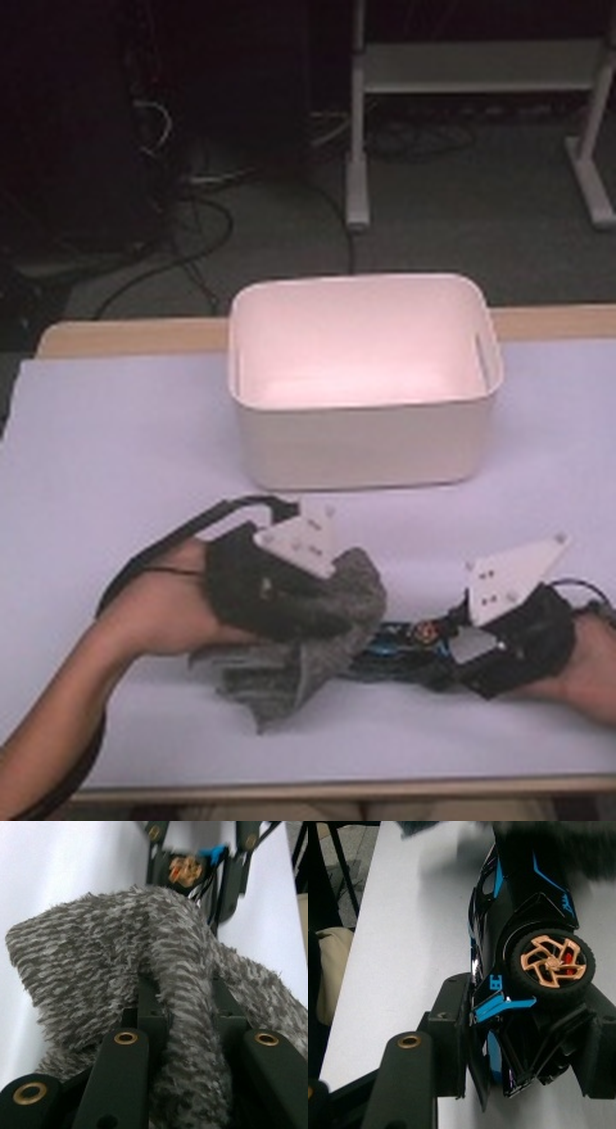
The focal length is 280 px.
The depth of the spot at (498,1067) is 8.4 cm.
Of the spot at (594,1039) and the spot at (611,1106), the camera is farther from the spot at (611,1106).
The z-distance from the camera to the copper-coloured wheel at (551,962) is 6.6 cm.
